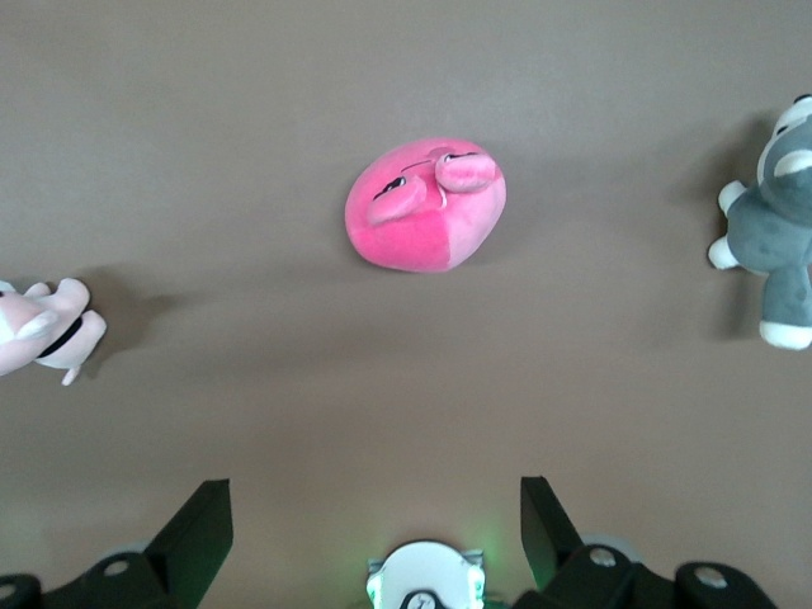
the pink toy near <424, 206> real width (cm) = 17.7
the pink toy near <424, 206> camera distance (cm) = 49.6
